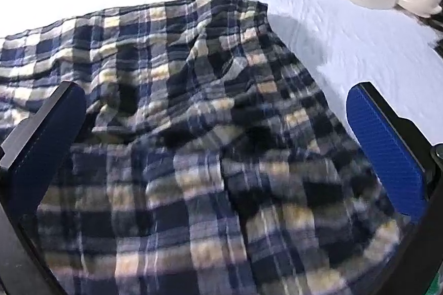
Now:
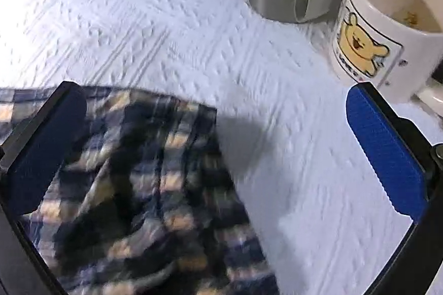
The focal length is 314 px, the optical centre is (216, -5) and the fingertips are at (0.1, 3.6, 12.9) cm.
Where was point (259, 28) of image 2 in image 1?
out of view
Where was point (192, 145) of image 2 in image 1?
[258, 14]
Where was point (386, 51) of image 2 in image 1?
out of view
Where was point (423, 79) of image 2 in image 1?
out of view
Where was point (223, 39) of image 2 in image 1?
out of view
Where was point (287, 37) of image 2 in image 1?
out of view
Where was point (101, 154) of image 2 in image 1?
[197, 29]
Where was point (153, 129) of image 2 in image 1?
[231, 9]
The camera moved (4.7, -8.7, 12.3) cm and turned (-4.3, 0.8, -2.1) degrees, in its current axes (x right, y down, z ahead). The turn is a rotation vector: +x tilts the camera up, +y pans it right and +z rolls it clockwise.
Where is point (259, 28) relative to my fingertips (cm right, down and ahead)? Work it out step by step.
Match in image 1: out of view, so can't triangulate
Depth: about 27.7 cm
Right of the camera = (x - centre x) * depth / focal length = (259 - 216) * 27.7 / 314 = 3.8 cm
Down from the camera = (y - centre y) * depth / focal length = (28 - (-5)) * 27.7 / 314 = 2.9 cm
From the fingertips = (right, down, depth) - fingertips = (3.8, 2.9, 27.7) - (0.1, 3.6, 12.9) = (3.7, -0.7, 14.8) cm
If I closed now, would that point be between the fingertips? no
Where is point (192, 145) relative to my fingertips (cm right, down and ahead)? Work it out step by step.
Match in image 1: (258, 14)
Lens distortion: too large to triangulate
Depth: about 16.2 cm
Right of the camera: about -1.4 cm
Down from the camera: about 8.5 cm
From the fingertips = (right, down, depth) - fingertips = (-1.4, 8.5, 16.2) - (0.1, 3.6, 12.9) = (-1.5, 4.9, 3.3) cm
If I closed now, would that point be between the fingertips? no
